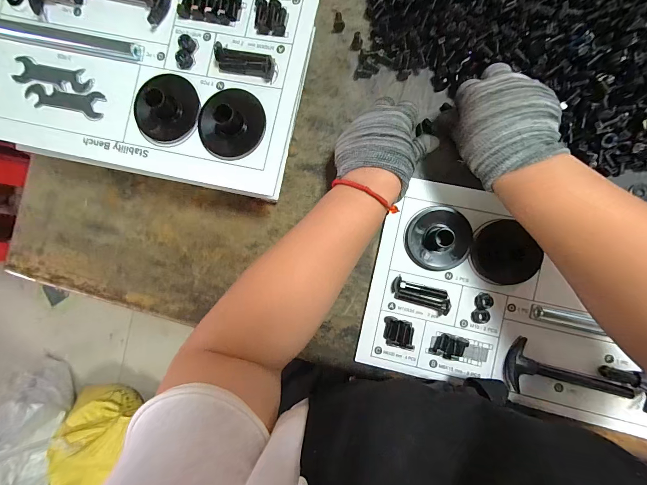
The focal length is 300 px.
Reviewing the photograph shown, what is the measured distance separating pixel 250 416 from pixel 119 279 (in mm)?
308

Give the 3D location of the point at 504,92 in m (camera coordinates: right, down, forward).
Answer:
(0.155, -0.128, 0.258)

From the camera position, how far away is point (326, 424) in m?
0.220

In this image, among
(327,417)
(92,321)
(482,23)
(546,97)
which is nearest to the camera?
(327,417)

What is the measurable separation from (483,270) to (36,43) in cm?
56.1

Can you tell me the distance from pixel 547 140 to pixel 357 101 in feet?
0.690

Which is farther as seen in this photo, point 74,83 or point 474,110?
point 74,83

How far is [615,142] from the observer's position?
312 millimetres

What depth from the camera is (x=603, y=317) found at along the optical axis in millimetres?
235

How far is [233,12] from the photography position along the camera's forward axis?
0.317 m

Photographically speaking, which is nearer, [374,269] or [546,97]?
[546,97]

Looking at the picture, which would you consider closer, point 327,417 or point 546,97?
point 327,417

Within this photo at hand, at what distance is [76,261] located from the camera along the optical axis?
0.415 m

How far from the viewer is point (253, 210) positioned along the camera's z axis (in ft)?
1.264

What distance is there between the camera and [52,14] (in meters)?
0.328

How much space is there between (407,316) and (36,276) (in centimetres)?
50.2

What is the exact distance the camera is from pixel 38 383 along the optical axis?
107.6cm

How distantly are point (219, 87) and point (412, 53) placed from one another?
0.738 ft

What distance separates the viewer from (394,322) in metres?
0.349

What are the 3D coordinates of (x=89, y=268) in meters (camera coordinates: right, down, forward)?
(-0.320, 0.035, 0.412)

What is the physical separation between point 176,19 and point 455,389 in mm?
487

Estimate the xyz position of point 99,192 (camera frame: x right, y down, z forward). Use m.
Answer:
(-0.304, -0.068, 0.410)

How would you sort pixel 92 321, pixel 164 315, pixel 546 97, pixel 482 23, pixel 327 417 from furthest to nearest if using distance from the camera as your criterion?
pixel 92 321
pixel 164 315
pixel 482 23
pixel 546 97
pixel 327 417
